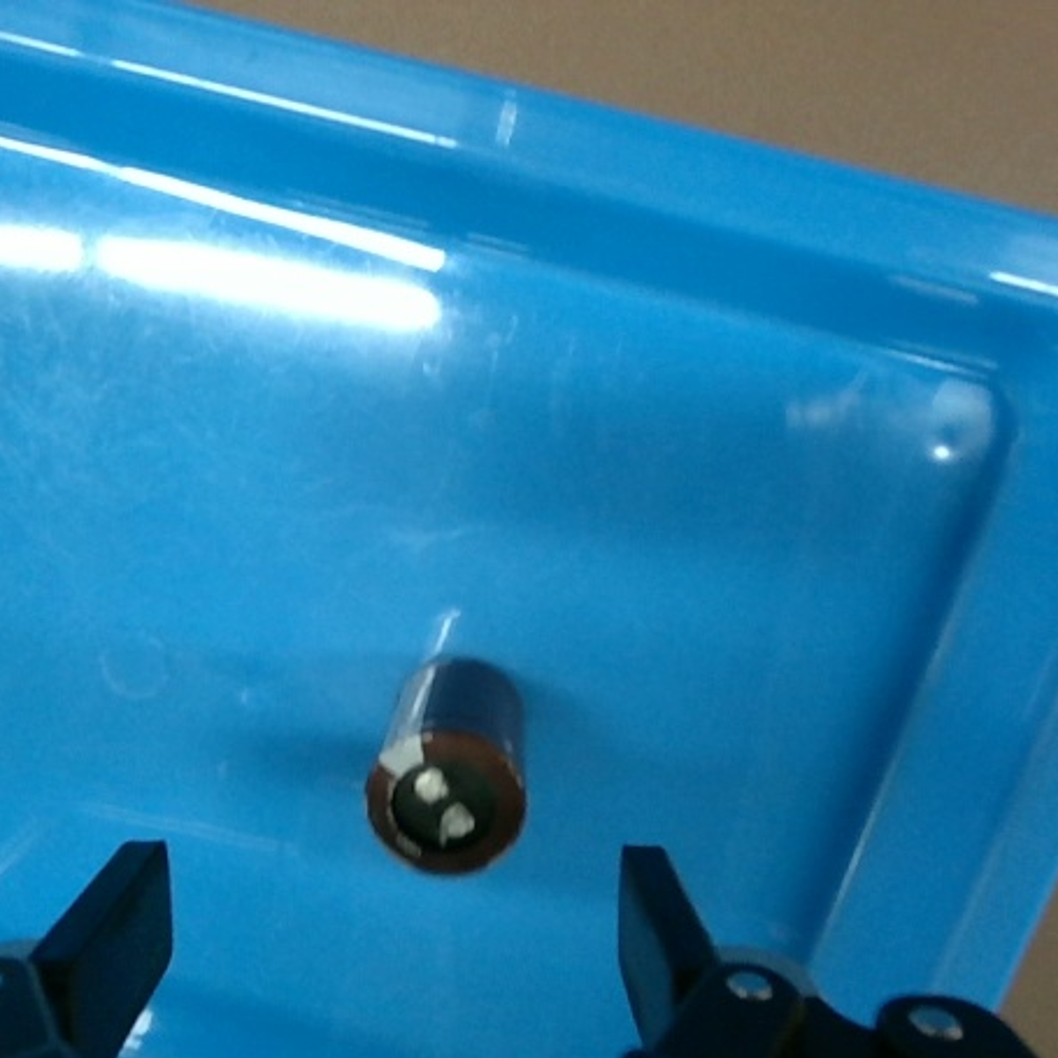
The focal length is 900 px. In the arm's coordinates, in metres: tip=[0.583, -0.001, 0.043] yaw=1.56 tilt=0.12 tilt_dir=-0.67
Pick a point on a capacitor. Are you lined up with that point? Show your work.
Capacitor: pixel (447, 763)
Where the gripper would land: (420, 795)
Gap right in the picture ≈ 0.010 m
Gap up in the picture ≈ 0.026 m
Picture right, in the arm's axes = (cos(yaw), sin(yaw)) = (cos(1.56), sin(1.56)) = (0.011, 1.000)
Picture up, in the arm's axes = (-sin(yaw), cos(yaw)) = (-1.000, 0.011)
Move = gap right · picture right + gap up · picture up = 0.010 · (0.011, 1.000) + 0.026 · (-1.000, 0.011) = (-0.026, 0.010) m
New position = tip + move = (0.583, -0.001) + (-0.026, 0.010) = (0.557, 0.009) m
Length of the move = √((-0.026)² + 0.010²) = 0.028 m
Lined up (within 0.02 m)? 0.028 ≥ 0.02, so no
